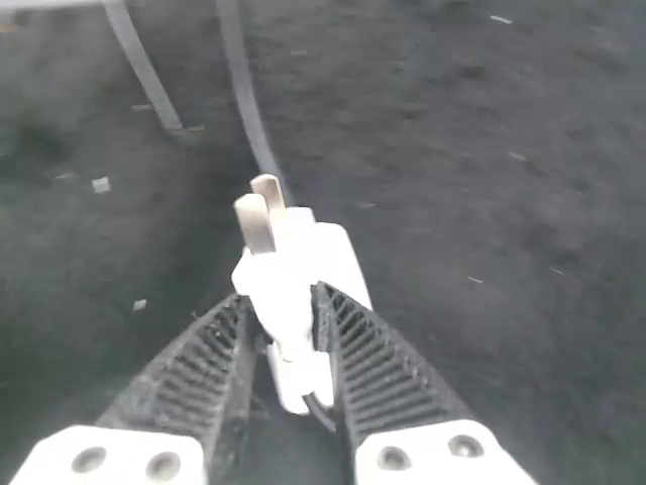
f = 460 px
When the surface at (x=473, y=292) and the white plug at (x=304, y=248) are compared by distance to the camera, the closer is the white plug at (x=304, y=248).
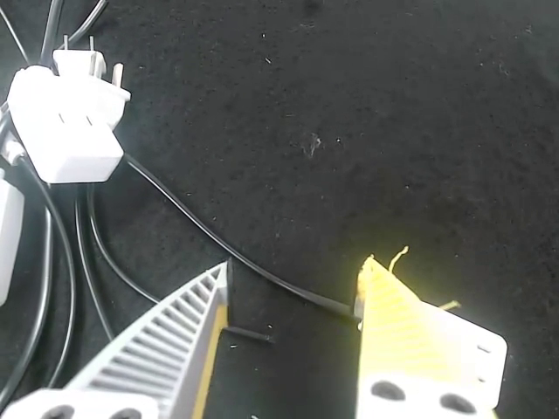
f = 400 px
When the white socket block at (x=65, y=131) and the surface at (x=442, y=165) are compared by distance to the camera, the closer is the white socket block at (x=65, y=131).
